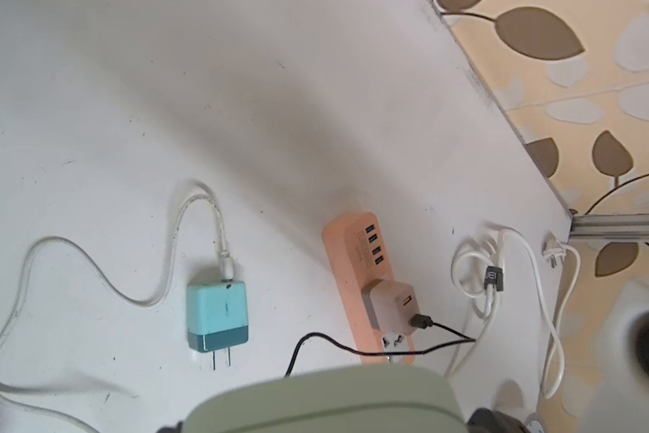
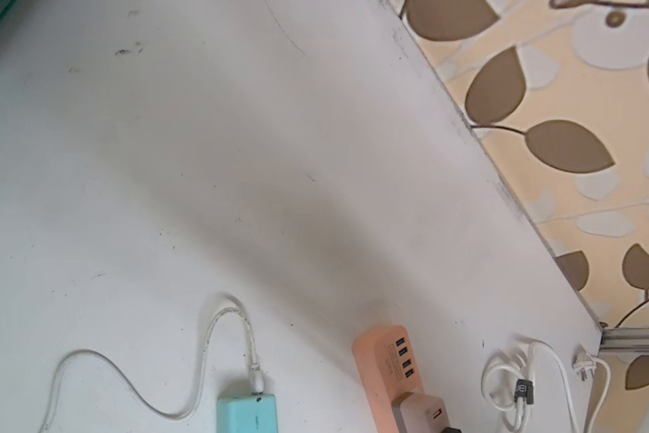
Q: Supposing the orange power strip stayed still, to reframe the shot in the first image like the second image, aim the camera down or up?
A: up
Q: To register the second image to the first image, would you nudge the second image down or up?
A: up
